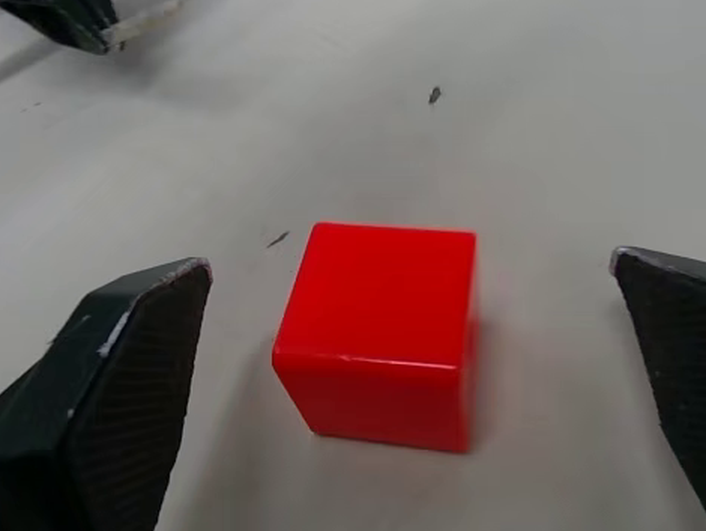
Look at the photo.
Give me the depth of the red block. Reply in plain English.
About 4 in from the camera.
